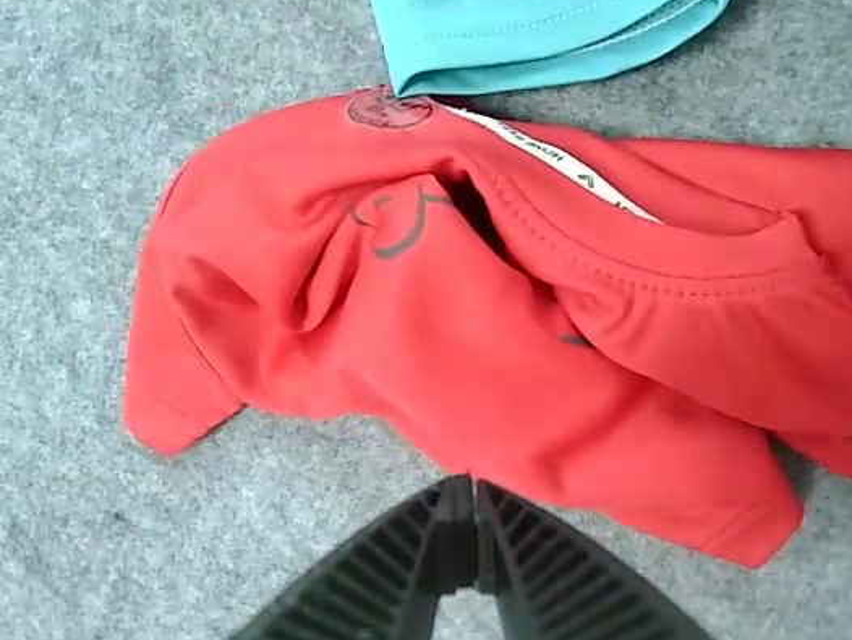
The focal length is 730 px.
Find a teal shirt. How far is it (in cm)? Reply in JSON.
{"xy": [533, 21], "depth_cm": 21.2}
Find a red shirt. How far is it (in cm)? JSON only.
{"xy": [616, 354], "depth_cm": 19.2}
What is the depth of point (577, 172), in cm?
19.7
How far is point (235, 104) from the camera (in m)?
0.250
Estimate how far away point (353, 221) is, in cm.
19.2
